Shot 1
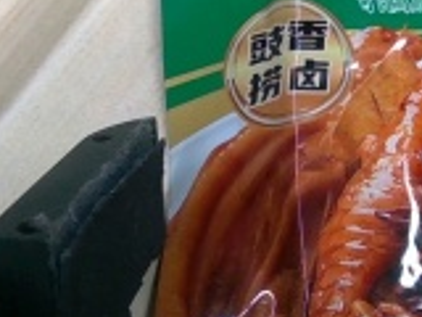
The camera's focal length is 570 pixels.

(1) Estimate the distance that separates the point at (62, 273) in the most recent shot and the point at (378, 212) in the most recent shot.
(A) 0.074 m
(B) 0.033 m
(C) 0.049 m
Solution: (C) 0.049 m
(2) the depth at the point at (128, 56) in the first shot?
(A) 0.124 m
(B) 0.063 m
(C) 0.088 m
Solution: (A) 0.124 m
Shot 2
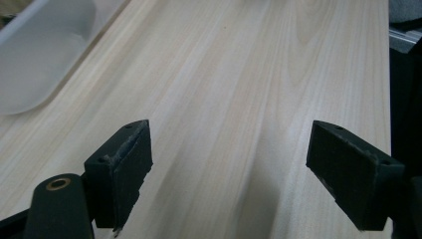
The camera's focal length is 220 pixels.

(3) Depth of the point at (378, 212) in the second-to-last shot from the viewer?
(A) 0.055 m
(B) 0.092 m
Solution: (B) 0.092 m
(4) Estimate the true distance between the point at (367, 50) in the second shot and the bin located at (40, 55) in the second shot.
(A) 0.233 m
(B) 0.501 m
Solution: (A) 0.233 m
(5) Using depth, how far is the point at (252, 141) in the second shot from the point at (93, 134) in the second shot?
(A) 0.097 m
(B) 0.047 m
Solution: (A) 0.097 m
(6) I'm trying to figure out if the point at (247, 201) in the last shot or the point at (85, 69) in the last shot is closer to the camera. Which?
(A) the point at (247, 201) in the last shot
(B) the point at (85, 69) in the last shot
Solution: (A) the point at (247, 201) in the last shot
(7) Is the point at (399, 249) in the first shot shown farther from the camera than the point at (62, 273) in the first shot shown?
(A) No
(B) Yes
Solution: (B) Yes
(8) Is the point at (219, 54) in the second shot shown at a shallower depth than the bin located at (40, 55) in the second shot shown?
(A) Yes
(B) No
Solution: (B) No
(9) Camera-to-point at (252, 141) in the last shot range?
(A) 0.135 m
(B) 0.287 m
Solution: (A) 0.135 m
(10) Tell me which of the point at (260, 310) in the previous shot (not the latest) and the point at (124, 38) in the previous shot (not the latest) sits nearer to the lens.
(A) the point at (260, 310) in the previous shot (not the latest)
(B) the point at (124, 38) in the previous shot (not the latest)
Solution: (A) the point at (260, 310) in the previous shot (not the latest)
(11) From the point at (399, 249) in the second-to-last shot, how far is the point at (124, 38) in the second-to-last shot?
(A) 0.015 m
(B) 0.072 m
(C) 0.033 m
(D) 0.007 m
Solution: (B) 0.072 m
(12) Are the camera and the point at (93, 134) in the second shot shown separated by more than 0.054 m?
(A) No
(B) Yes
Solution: (B) Yes
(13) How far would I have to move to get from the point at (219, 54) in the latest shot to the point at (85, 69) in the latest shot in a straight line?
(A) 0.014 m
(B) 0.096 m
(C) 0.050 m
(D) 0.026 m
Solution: (B) 0.096 m
